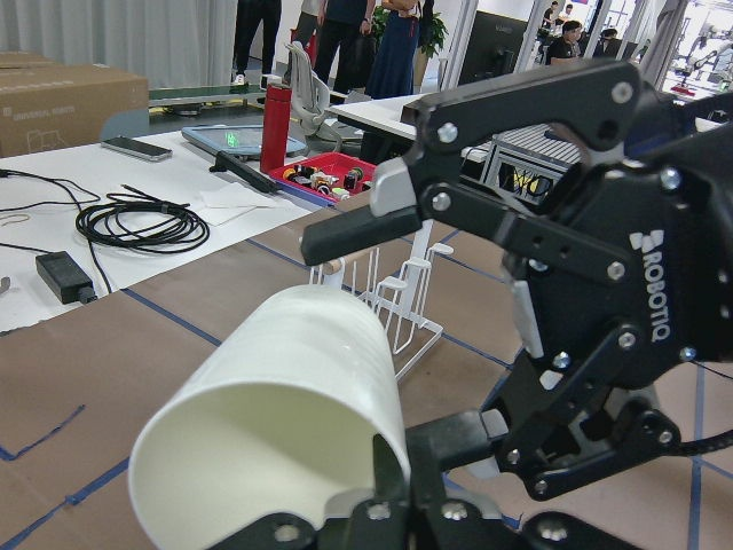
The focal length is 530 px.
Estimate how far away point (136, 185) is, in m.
1.181
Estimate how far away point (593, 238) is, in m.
0.162
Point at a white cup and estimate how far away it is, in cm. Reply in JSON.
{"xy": [270, 426], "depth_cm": 18.5}
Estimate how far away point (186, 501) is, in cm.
16.4
